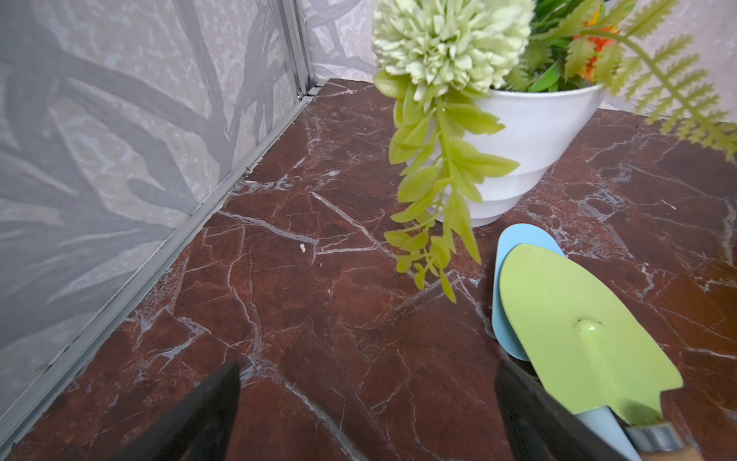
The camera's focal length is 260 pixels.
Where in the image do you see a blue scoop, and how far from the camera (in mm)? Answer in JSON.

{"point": [522, 235], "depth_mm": 192}

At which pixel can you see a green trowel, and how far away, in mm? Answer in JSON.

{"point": [578, 331], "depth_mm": 145}

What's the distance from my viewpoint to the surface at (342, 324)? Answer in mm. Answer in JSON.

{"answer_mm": 179}

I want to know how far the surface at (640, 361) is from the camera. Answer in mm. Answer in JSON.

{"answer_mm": 136}

